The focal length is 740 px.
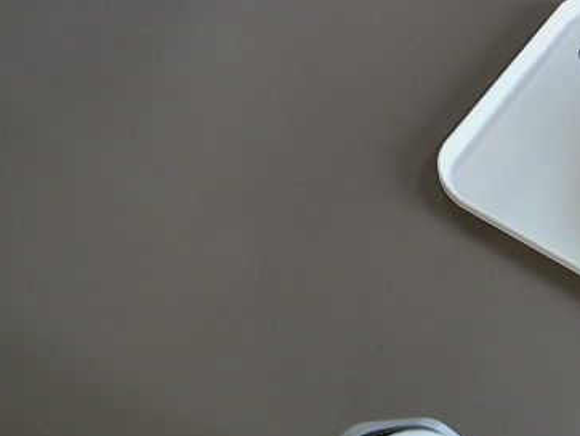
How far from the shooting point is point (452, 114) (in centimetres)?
49.3

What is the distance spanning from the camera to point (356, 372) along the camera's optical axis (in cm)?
40.3

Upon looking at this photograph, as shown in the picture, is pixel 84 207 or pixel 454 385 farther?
pixel 84 207

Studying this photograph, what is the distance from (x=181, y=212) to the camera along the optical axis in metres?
0.47

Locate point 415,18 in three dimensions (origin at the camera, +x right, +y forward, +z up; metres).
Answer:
(0.094, 0.543, 0.149)

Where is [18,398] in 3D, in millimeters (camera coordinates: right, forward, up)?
(-145, 409, -96)

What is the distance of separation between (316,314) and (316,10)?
0.818 feet

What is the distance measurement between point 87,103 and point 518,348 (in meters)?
0.33

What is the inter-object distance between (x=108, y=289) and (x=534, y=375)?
244mm

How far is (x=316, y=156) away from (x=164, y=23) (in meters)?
0.17

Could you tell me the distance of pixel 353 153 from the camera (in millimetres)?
481

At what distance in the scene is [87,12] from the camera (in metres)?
0.57

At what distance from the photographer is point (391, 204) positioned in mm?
458

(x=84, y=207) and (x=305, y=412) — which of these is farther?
(x=84, y=207)

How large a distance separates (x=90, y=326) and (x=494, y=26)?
13.67 inches

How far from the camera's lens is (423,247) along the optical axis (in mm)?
440

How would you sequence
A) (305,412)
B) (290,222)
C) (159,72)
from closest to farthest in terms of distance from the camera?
1. (305,412)
2. (290,222)
3. (159,72)

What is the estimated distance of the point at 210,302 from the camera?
432 millimetres

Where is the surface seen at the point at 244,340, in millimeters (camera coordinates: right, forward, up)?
(-25, 418, -68)

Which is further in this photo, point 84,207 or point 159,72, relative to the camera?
point 159,72

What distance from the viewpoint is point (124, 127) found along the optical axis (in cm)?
50.5

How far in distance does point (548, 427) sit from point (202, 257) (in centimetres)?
21.3

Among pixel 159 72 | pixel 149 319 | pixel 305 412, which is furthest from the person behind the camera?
pixel 159 72
